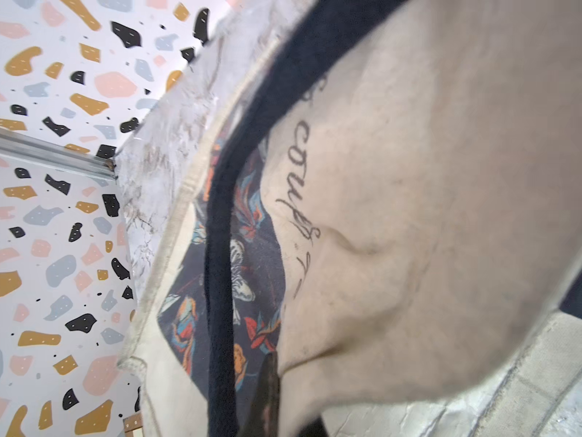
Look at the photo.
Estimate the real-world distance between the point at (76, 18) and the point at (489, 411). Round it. Approx. 0.62m.
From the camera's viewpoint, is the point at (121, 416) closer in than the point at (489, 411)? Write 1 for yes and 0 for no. 0
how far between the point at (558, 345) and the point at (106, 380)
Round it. Approx. 0.61m.
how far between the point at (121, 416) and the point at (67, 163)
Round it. Approx. 0.48m.
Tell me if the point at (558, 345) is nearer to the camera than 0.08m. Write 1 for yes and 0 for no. 0
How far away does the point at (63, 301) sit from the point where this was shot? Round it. Approx. 0.43m.
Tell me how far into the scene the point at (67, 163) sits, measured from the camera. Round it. Approx. 0.51m.
